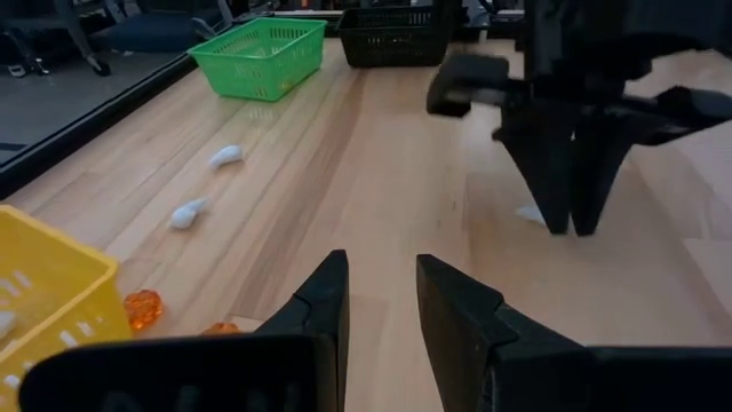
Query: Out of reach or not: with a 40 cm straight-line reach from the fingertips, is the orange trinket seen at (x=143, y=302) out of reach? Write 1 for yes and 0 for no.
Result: 0
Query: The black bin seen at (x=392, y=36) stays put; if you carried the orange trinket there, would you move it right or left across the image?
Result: right
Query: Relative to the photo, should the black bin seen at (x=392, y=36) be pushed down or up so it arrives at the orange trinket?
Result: down
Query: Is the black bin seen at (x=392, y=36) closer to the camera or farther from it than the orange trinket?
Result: farther
